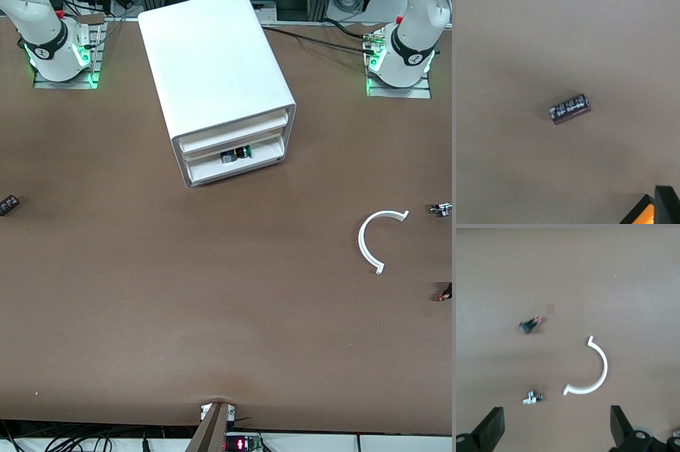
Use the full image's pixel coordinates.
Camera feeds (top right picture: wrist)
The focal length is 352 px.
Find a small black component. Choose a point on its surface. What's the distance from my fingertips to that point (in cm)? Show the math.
Where the fingertips would meet: at (554, 194), depth ≈ 16.4 cm
Small black component: at (570, 109), depth ≈ 55.1 cm
Ahead = object depth - fingertip depth = 55.1 - 16.4 = 38.7 cm
Right of the fingertips ≈ -0.1 cm
Down from the fingertips ≈ 0.7 cm
Straight-line distance = sqrt(ahead^2 + right^2 + down^2) = sqrt(38.7^2 + (-0.1)^2 + 0.7^2) = 38.7 cm
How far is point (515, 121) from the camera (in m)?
0.579
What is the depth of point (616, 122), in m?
0.580
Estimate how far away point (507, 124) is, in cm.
58.0
